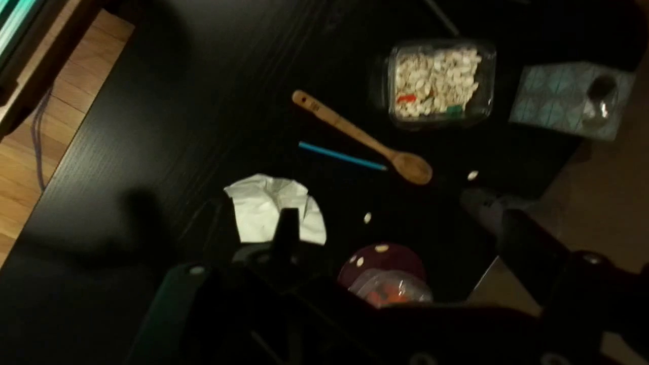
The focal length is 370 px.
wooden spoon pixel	(355, 133)
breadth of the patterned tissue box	110 millimeters
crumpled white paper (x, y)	(255, 213)
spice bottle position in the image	not found
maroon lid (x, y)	(398, 260)
